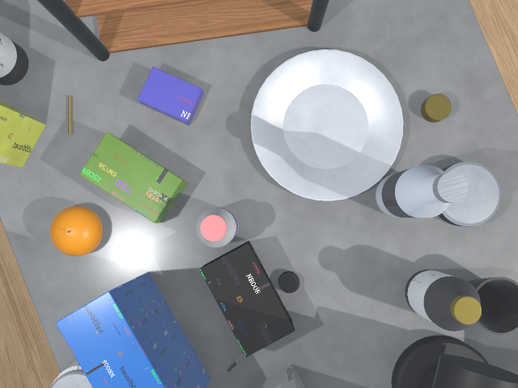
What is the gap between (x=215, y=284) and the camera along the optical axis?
72.6 centimetres

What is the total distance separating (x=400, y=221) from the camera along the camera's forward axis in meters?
0.805

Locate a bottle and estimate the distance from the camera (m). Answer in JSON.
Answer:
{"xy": [420, 191], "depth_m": 0.631}

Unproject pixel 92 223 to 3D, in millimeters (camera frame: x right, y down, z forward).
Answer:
(-212, 38, 757)

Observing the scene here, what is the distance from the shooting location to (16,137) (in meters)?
0.745

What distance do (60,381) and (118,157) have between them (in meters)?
0.270

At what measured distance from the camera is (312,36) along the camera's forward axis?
0.815m

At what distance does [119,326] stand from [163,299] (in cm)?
20.5

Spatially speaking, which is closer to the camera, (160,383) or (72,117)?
(160,383)

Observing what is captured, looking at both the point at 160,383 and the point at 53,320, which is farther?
the point at 53,320

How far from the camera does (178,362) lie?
0.687 metres

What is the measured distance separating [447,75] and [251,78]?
0.881ft

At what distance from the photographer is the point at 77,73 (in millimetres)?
813

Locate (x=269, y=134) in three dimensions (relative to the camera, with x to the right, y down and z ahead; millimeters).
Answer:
(15, -80, 798)

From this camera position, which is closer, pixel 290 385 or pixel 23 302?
pixel 290 385

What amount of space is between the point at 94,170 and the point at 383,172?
1.222ft

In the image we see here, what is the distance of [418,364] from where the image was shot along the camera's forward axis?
0.762 metres

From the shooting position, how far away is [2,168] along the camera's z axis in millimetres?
808
